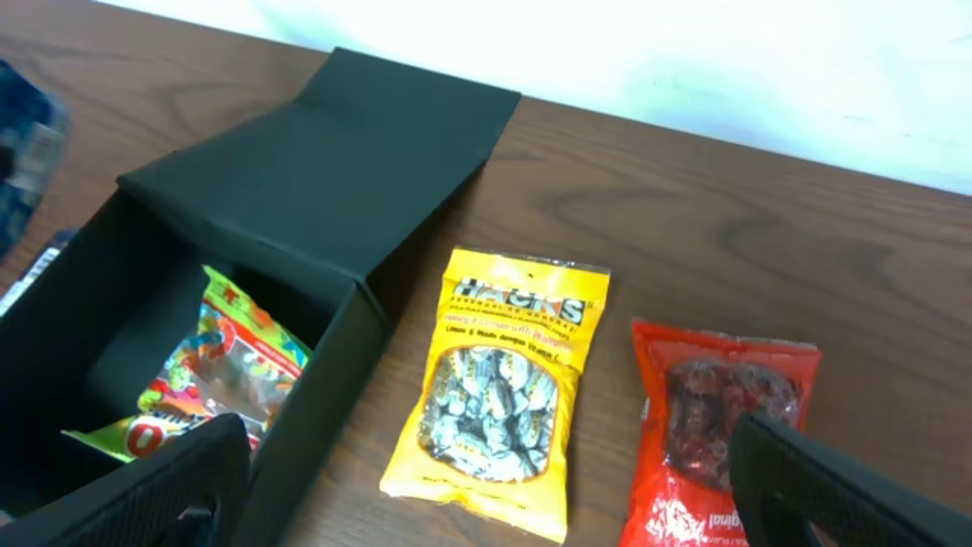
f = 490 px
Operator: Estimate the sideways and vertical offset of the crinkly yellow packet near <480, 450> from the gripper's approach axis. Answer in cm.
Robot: Left: 0.1 cm, then down: 14.5 cm
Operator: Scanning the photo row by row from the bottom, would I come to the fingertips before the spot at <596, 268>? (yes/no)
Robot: Yes
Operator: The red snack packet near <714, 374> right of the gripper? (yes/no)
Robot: Yes
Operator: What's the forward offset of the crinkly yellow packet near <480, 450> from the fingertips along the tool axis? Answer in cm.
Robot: Approx. 14.7 cm
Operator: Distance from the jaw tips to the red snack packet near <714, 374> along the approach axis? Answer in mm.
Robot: Approx. 167 mm
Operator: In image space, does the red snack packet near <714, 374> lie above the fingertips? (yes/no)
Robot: Yes
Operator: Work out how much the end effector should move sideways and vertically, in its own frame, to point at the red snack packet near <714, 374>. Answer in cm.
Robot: Right: 13.6 cm, then down: 10.5 cm
